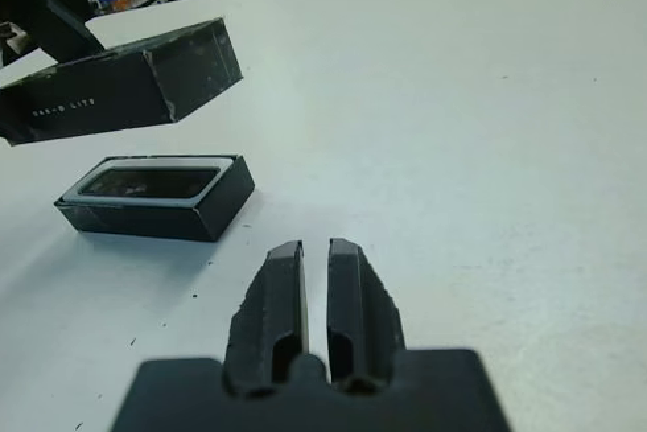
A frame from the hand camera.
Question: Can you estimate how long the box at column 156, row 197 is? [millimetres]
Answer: 110

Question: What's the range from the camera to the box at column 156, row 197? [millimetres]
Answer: 204

